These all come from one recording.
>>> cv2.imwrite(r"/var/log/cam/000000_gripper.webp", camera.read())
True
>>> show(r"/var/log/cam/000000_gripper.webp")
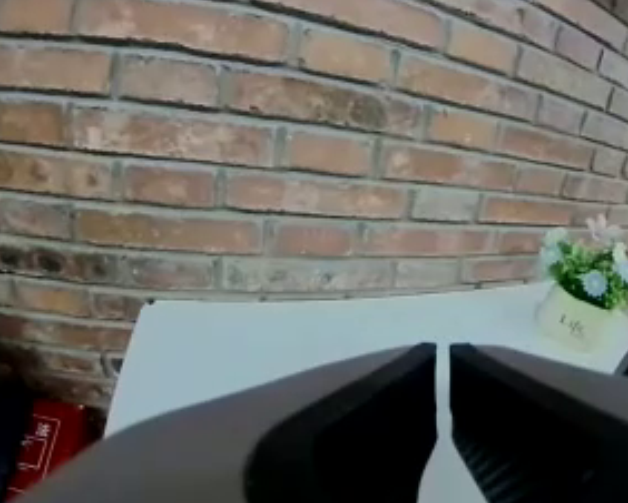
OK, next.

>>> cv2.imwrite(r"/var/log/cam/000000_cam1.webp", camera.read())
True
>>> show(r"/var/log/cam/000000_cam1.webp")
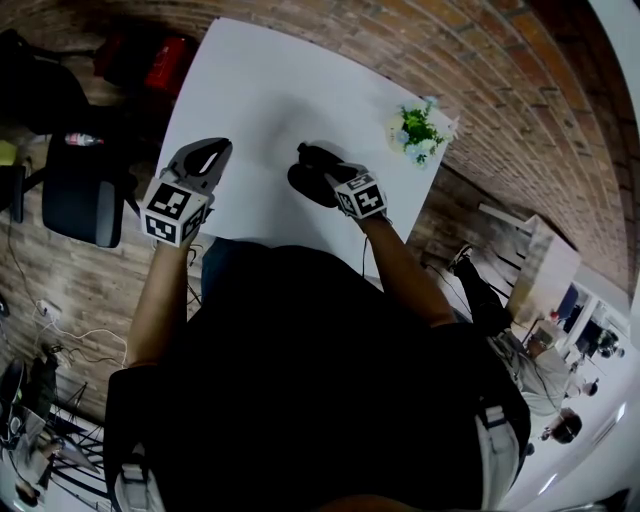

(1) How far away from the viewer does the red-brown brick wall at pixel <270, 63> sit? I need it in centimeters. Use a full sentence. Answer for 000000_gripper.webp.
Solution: The red-brown brick wall at pixel <270, 63> has a depth from the camera of 34.7 cm.
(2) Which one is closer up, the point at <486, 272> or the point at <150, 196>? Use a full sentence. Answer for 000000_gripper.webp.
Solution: Between the point at <486, 272> and the point at <150, 196>, the one that comes first in depth is the point at <150, 196>.
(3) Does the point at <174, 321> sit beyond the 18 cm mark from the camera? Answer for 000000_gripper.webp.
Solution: yes
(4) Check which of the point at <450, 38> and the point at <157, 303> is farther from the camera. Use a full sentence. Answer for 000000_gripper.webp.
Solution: Of the point at <450, 38> and the point at <157, 303>, the camera is farther from the point at <157, 303>.
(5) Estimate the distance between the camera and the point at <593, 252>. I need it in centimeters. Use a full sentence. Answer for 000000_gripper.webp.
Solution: The point at <593, 252> sits 38.7 cm from the camera.
